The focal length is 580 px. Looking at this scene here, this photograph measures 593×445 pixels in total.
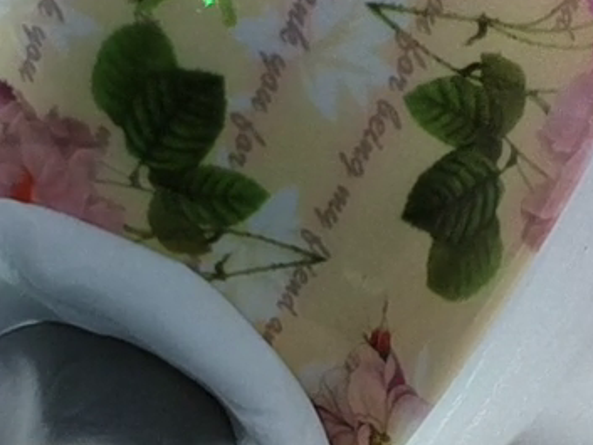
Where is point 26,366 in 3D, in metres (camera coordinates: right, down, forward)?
(-0.045, 0.024, 0.087)

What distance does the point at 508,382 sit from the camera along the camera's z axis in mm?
108

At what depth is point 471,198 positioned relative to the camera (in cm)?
8.7

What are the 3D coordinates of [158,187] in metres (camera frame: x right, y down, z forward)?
(-0.022, -0.006, 0.089)

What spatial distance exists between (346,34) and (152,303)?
49 mm

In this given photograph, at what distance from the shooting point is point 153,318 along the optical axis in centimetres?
8.7

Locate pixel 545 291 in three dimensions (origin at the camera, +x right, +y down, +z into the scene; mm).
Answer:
(46, 13, 99)

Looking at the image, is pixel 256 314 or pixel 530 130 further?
pixel 256 314

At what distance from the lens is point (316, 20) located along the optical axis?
0.257 ft

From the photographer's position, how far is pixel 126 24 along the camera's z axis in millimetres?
78

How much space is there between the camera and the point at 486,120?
0.085m

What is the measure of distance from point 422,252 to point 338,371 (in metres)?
0.029

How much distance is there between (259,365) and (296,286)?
15 mm

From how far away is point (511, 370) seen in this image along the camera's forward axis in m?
0.107

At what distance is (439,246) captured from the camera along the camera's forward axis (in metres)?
0.091

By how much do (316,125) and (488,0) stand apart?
0.032 metres

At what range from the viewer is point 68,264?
8.4cm

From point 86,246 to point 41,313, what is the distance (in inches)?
0.82
